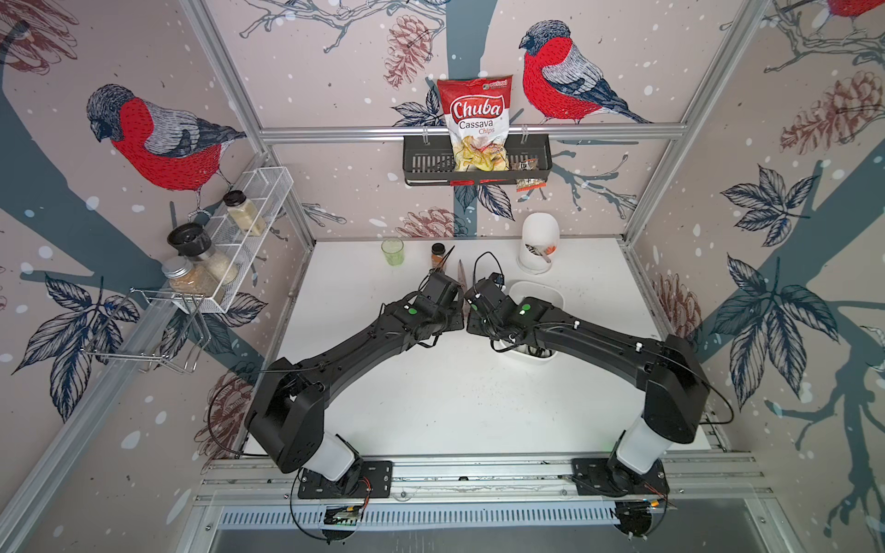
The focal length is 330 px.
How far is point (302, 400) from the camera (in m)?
0.422
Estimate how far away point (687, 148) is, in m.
0.967
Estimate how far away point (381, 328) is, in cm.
55.4
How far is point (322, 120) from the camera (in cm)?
94.2
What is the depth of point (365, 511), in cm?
71.1
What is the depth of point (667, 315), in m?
1.067
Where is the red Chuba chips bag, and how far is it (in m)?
(477, 113), 0.826 m
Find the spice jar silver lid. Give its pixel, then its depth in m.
(204, 285), 0.635 m
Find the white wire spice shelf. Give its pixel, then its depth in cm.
(250, 206), 75.9 cm
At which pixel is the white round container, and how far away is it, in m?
(541, 229), 1.074 m
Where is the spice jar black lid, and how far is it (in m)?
(240, 208), 0.742 m
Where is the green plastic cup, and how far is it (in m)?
(393, 249), 1.134 m
